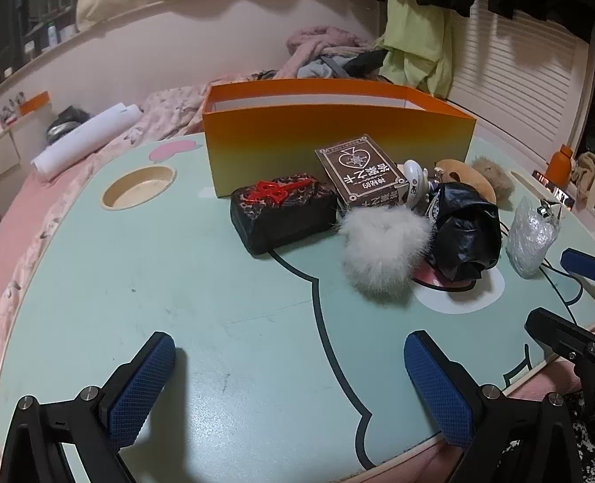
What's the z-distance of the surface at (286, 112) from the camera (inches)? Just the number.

6.4

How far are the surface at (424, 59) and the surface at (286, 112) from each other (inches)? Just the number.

41.3

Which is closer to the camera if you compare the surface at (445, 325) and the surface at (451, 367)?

surface at (451, 367)

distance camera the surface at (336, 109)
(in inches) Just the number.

6.6

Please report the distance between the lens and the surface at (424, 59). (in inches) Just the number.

32.0

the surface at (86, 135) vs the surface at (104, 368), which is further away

surface at (86, 135)

